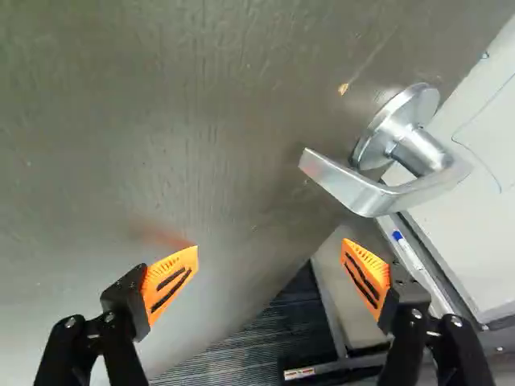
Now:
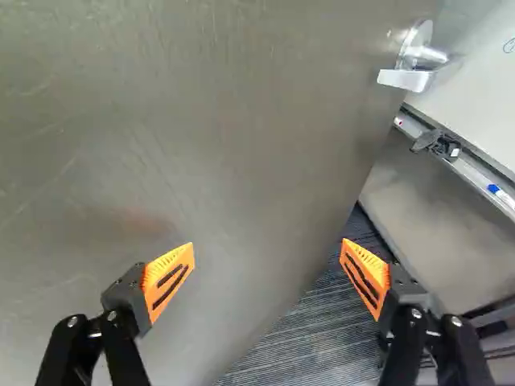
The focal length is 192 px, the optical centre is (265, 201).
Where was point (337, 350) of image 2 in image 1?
[231, 371]
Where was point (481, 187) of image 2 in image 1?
[387, 233]
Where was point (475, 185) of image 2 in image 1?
[384, 231]
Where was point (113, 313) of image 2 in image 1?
on the gripper
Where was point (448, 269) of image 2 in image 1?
[353, 303]
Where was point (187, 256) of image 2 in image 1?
moved
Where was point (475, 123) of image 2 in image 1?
[396, 174]
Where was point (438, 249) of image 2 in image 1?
[350, 282]
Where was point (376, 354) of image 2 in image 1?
[270, 379]
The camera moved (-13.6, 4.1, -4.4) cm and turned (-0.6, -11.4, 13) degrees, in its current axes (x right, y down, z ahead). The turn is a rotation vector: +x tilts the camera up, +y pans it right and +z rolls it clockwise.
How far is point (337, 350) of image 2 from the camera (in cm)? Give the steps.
Match in image 1: (231, 371)
Lens distortion: small
Without the rotation = (231, 371) rotated by (0.6, 11.4, -13) degrees = (308, 367)
Shift in x = 308 − 337 = -29 px
Pixels from centre = 308 − 265 = 43 px
Depth = (focal length × move right − pixels from centre × move ahead) ÷ shift = (192 × (-13.6) − 43 × (-4.4)) ÷ (-29) = (-2611.2 − (-189.2)) ÷ (-29) = -2422 ÷ (-29) = 83.5 cm
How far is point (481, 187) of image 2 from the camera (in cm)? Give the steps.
Match in image 1: (387, 233)
Lens distortion: too large to triangulate
Depth ≈ 53.8 cm
